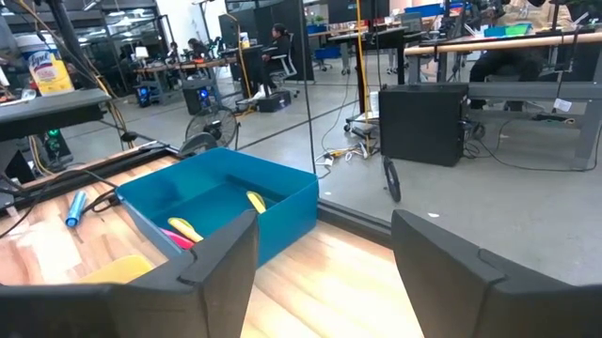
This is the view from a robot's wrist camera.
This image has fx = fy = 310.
Operator: distance between point (534, 65) and point (534, 28)? I need it in metres.
Robot: 0.23 m
Operator: Estimate the distance between the camera and point (152, 68). I need it in metres.
Robot: 5.30 m
Operator: closer one? point (65, 282) / point (513, 113)
Robot: point (65, 282)
Operator: Tell me which of point (134, 71) and point (534, 28) sits nearer to the lens.
Robot: point (534, 28)
Operator: Tell me if point (353, 265) is farther away than point (534, 65). Answer yes or no.
Robot: no
Operator: Point (134, 71) to point (353, 265), how far? I need it in metres.
Robot: 6.12 m
